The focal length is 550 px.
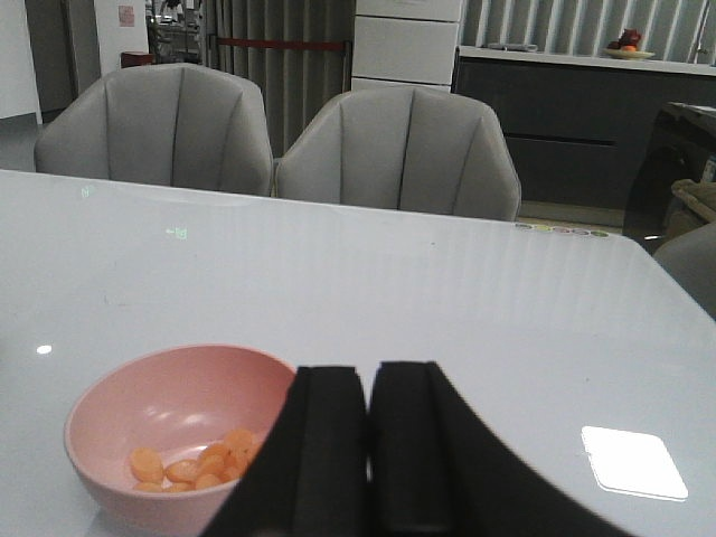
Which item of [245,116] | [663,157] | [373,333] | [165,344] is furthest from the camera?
[663,157]

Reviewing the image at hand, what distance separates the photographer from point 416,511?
0.07 meters

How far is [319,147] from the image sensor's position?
44.77 inches

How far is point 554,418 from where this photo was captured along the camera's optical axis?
0.43 m

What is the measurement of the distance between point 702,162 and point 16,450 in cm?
189.5

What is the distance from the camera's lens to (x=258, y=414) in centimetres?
38.2

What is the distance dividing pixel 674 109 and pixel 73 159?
1947mm

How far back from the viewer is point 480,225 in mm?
860

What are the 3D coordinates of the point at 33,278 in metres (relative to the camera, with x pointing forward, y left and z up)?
(0.592, 0.342, -0.024)

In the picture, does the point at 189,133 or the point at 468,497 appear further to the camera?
the point at 189,133

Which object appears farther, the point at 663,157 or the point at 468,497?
the point at 663,157

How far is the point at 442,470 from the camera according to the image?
0.272 feet

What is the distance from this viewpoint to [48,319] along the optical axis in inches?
20.34

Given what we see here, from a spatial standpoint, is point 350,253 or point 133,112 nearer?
point 350,253

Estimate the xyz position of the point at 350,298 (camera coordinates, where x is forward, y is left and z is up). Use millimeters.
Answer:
(600, 4, -46)

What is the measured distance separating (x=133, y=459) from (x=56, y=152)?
0.96 meters

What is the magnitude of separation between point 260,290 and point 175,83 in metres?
0.79

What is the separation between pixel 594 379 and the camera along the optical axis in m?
0.49

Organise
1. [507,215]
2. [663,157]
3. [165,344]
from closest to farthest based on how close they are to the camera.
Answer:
[165,344] → [507,215] → [663,157]

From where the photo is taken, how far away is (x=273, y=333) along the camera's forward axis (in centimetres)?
52.0

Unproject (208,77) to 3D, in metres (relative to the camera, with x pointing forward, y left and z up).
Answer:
(1.209, 0.318, 0.389)

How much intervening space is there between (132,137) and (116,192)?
1.198 ft

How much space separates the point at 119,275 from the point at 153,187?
0.35 metres
